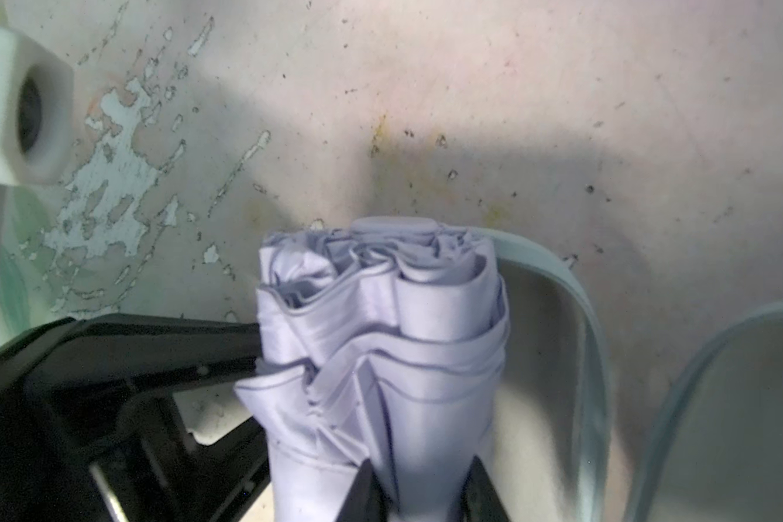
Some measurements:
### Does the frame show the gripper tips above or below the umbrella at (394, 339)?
below

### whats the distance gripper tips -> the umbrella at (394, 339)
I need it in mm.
40 mm

